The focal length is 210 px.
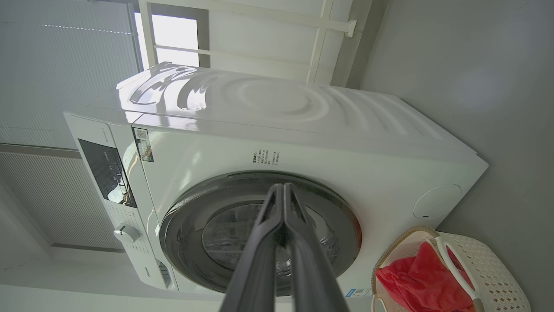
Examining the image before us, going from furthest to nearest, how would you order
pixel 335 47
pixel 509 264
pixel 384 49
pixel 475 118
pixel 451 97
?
1. pixel 335 47
2. pixel 384 49
3. pixel 451 97
4. pixel 475 118
5. pixel 509 264

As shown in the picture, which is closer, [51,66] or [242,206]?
[242,206]

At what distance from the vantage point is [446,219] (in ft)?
1.674

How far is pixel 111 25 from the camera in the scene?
1073 mm

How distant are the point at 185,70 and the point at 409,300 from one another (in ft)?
2.679

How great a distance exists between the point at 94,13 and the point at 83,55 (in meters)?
0.245

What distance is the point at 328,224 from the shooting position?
0.455 meters

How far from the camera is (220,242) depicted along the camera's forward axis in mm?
538

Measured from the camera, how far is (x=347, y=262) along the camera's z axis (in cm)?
52.9

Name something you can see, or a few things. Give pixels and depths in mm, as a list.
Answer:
- washing machine (303,143): 372 mm

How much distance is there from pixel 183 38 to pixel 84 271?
2.249 metres

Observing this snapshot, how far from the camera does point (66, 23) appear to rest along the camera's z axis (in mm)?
1061

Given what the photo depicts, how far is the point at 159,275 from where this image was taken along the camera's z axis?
60.0 centimetres

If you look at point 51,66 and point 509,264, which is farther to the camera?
point 51,66

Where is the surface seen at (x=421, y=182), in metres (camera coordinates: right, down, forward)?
(0.292, 0.057, 0.419)

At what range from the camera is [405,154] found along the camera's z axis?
15.24 inches

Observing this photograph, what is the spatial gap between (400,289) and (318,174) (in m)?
0.291

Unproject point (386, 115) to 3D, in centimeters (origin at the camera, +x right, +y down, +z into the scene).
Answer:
(27.6, -9.4, 52.5)
